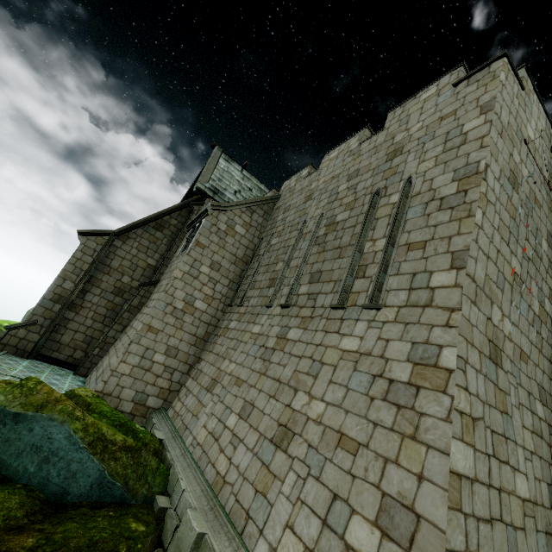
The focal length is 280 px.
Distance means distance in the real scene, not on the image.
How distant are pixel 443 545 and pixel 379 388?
1.87m

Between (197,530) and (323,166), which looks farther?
(323,166)

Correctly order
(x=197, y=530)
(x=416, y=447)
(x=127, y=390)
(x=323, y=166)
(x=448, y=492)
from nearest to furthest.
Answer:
(x=448, y=492), (x=416, y=447), (x=197, y=530), (x=127, y=390), (x=323, y=166)

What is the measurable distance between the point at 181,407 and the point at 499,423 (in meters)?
8.26

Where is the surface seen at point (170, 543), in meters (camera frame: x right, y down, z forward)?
(-1.93, 4.89, 5.04)

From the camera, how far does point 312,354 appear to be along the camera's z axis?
6109mm

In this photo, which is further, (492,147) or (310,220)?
(310,220)

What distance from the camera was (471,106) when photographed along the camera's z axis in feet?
21.0

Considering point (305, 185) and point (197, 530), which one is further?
point (305, 185)

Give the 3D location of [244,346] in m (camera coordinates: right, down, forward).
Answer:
(-0.98, 2.19, 8.62)

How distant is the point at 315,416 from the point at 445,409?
2.19 m

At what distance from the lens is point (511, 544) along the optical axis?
3.52 m

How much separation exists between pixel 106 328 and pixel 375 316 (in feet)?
42.0

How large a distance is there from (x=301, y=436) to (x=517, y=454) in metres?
3.35

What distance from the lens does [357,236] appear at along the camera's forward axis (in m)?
7.30

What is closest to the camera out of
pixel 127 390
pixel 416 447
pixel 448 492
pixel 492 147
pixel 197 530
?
pixel 448 492

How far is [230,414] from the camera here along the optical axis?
22.3ft

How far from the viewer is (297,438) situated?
4914 mm

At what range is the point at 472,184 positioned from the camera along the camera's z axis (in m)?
5.32

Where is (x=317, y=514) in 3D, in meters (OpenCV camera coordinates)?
(0.58, 3.31, 3.83)

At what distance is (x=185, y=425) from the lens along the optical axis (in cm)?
803

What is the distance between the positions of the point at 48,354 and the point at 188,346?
649cm

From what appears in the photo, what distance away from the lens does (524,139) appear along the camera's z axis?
6.56m
